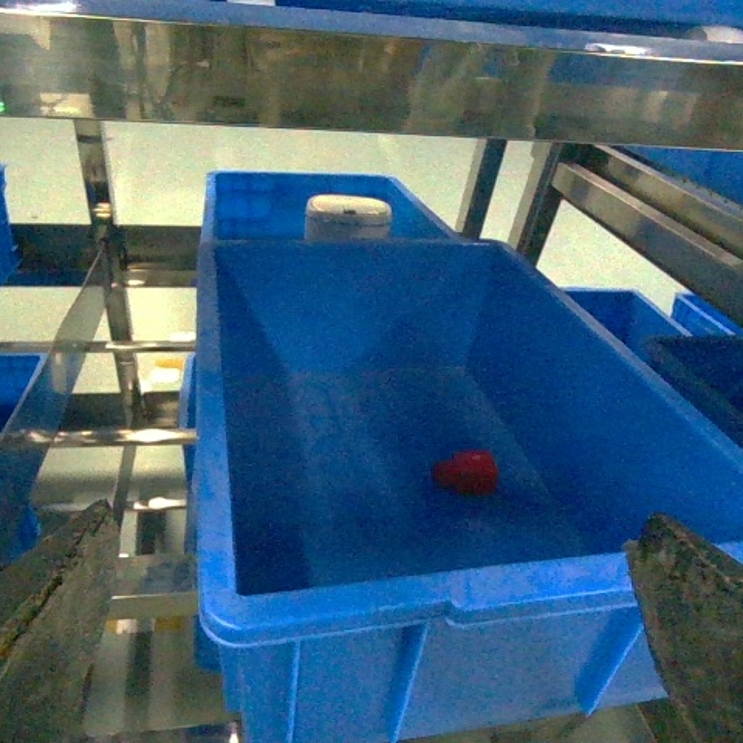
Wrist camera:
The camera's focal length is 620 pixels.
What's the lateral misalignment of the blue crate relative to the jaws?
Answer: Left: 0.7 centimetres.
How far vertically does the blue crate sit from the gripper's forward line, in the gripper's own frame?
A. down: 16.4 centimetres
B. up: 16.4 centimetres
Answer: A
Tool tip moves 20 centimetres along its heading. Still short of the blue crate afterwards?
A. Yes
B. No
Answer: B
